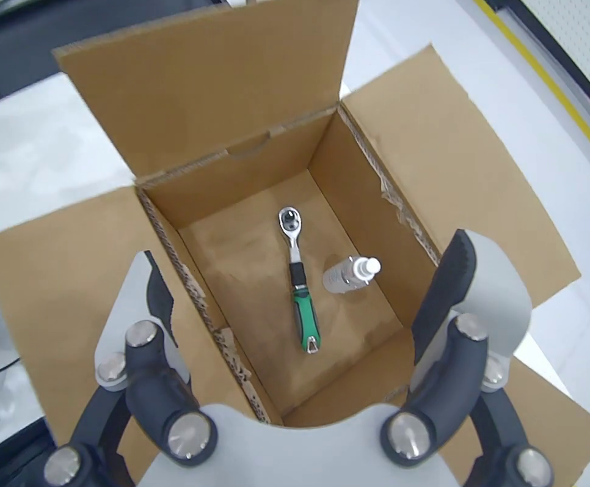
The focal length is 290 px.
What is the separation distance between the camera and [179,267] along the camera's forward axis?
275mm

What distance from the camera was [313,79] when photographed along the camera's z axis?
277 mm

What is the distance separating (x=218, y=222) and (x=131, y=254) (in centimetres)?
18.2

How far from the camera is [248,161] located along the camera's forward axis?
34.6cm

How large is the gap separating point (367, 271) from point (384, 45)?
158.9 cm

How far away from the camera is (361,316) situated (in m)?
0.44

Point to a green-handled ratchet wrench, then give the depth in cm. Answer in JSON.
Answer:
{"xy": [300, 289], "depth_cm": 41.1}

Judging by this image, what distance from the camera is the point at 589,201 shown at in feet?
4.83

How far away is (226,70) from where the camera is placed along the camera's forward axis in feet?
0.73

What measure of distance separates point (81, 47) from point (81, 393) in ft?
0.74

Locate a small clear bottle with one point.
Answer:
(349, 273)

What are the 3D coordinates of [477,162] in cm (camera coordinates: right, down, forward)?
(19.8, -8.4, 29.9)

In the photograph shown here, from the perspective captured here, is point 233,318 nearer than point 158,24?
No

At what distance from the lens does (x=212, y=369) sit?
9.77 inches

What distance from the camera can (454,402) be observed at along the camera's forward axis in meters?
0.06

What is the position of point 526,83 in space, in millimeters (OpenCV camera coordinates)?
(1418, -970, 1589)

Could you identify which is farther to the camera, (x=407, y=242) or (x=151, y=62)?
(x=407, y=242)

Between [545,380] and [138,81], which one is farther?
[545,380]

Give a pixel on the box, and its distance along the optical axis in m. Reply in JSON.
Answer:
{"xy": [224, 82], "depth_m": 0.230}

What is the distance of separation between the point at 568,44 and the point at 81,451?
2.52 meters
